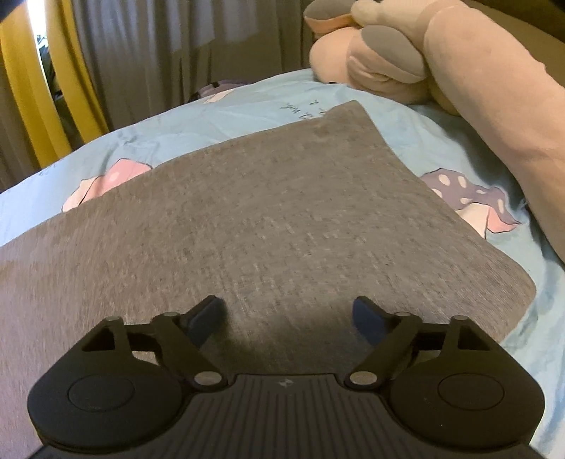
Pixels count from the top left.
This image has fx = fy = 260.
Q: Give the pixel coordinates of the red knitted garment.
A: I don't see a red knitted garment.
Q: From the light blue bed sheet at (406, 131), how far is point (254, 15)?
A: 1021mm
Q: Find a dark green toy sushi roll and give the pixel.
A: The camera can't see the dark green toy sushi roll from here.
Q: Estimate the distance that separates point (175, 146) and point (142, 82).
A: 860mm
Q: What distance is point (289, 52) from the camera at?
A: 999mm
